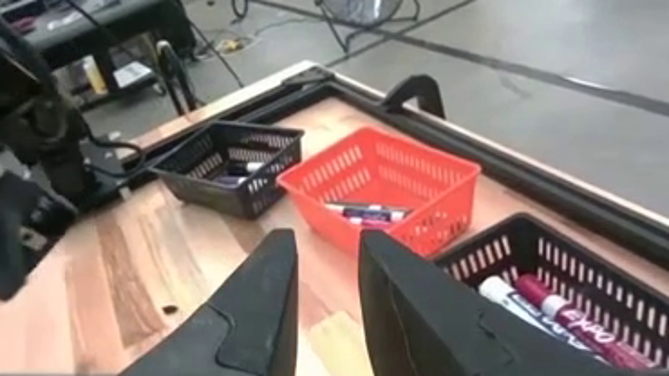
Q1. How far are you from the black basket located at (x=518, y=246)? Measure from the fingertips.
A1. 336 mm

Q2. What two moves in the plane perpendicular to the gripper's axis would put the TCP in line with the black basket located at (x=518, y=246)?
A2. right: 160 mm / down: 148 mm

